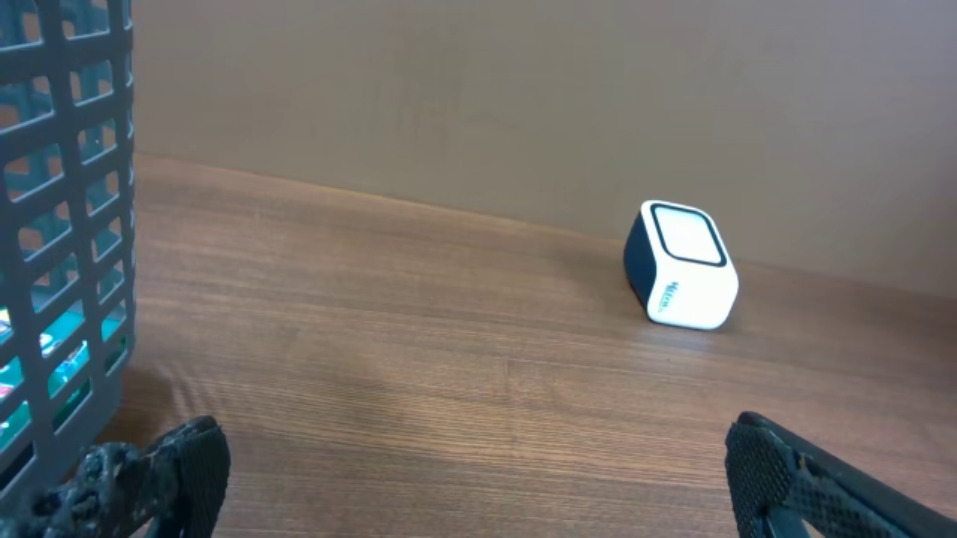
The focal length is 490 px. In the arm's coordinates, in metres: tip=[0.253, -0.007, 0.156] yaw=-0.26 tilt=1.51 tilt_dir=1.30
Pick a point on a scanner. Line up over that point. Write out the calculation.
Scanner: at (684, 265)
Going straight down, the gripper lands: below the picture
Offset right in the picture ≈ 0.226 m
Offset up in the picture ≈ 0.346 m
Picture right, in the arm's axes = (cos(yaw), sin(yaw)) = (cos(-0.26), sin(-0.26)) = (0.966, -0.257)
Picture up, in the arm's axes = (-sin(yaw), cos(yaw)) = (0.257, 0.966)
Move = offset right · picture right + offset up · picture up = 0.226 · (0.966, -0.257) + 0.346 · (0.257, 0.966) = (0.307, 0.276) m
New position = tip + move = (0.253, -0.007) + (0.307, 0.276) = (0.560, 0.269) m
Length of the move = √(0.307² + 0.276²) = 0.413 m
Lined up before moving (within 0.02 m)? 0.413 ≥ 0.02, so no
